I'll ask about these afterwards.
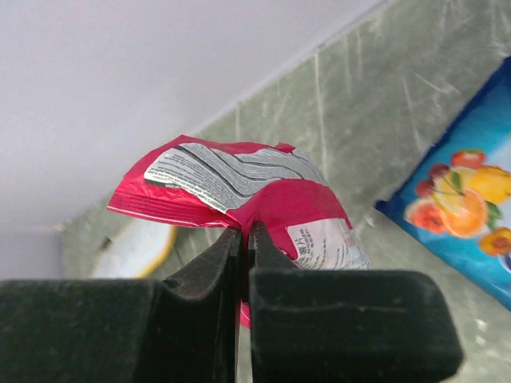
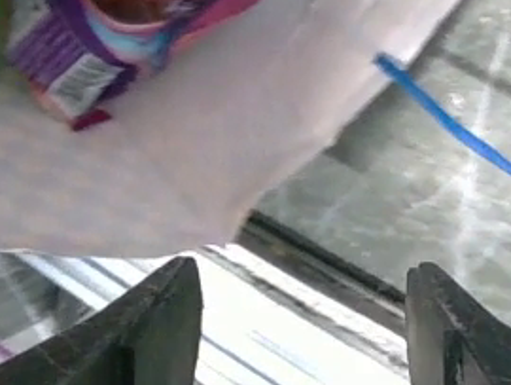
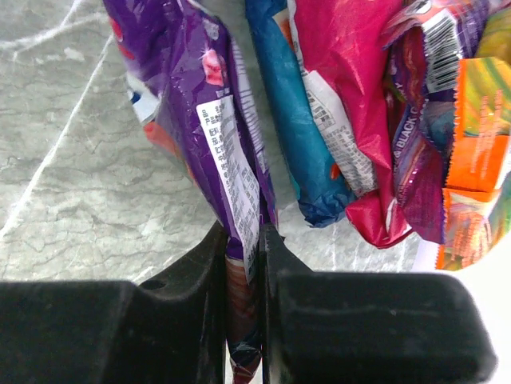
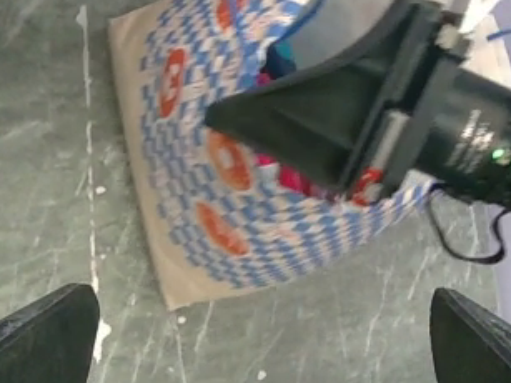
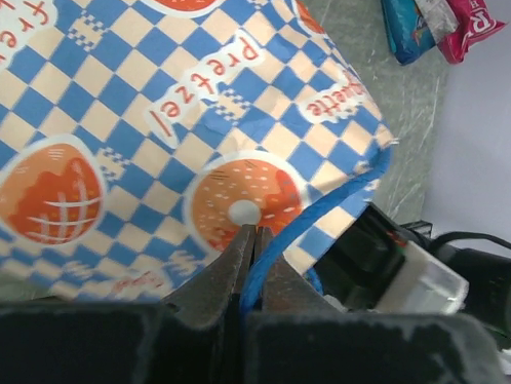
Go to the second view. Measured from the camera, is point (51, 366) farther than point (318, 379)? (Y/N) N.
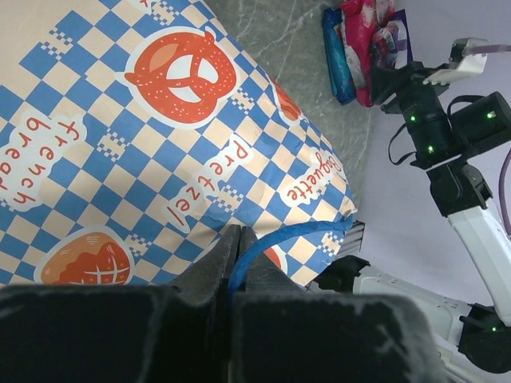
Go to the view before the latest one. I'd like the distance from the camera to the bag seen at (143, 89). The camera sees the bag seen at (143, 89) at a depth of 14.3 centimeters.
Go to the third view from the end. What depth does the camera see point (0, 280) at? The camera is separated from point (0, 280) by 52.8 centimeters.
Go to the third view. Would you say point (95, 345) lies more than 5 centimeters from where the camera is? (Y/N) N.
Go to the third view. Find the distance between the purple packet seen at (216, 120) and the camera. The purple packet seen at (216, 120) sits 9.0 centimeters from the camera.
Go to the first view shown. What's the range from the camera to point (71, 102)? The picture puts point (71, 102) at a depth of 42.6 centimeters.
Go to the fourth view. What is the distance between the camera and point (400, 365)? Point (400, 365) lies at roughly 77.4 centimeters from the camera.
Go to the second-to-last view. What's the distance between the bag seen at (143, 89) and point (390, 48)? As the crow flies, the bag seen at (143, 89) to point (390, 48) is 62.2 centimeters.
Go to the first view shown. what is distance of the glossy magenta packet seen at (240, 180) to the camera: The estimated depth of the glossy magenta packet seen at (240, 180) from the camera is 16.2 centimeters.
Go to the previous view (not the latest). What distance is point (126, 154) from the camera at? Point (126, 154) appears at a camera distance of 14.8 centimeters.
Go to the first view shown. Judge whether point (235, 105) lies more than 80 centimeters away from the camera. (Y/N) N.
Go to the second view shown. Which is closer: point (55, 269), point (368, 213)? Comparing point (55, 269) with point (368, 213), the nearer to the camera is point (368, 213).
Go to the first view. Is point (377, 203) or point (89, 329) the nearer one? Looking at point (377, 203) and point (89, 329), what sits nearer the lens is point (89, 329).
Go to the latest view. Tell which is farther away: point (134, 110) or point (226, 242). Depth comparison of point (134, 110) and point (226, 242): the farther is point (134, 110).
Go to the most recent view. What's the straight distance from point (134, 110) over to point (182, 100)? The Euclidean distance from point (134, 110) to point (182, 100) measures 2.3 centimeters.
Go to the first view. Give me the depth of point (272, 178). From the lens, point (272, 178) is about 17.6 centimeters away.
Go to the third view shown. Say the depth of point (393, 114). Point (393, 114) appears at a camera distance of 18.2 centimeters.
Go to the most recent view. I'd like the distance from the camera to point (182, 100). Point (182, 100) sits 15.0 centimeters from the camera.
